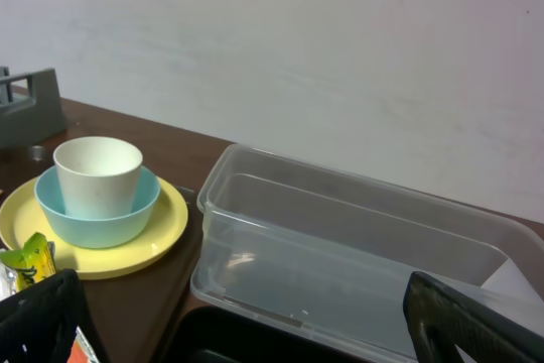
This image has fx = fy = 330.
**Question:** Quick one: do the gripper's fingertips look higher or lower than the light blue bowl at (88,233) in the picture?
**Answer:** Lower.

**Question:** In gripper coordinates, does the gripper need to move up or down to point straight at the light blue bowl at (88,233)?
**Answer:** Down.

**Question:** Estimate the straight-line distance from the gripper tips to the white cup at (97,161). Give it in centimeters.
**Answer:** About 27.4 cm.

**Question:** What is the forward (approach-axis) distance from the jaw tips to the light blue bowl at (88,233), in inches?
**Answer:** About 7.1 in.

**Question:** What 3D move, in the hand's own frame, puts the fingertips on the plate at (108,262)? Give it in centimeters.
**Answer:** Left 12.5 cm, down 12.8 cm and forward 17.5 cm.

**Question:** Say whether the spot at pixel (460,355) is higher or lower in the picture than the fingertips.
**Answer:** Lower.

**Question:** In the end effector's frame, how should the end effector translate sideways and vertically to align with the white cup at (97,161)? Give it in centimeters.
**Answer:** Left 14.2 cm and down 4.7 cm.

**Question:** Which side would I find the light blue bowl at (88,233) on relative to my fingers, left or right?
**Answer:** Left.

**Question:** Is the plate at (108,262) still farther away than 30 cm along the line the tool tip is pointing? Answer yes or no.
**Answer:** No.

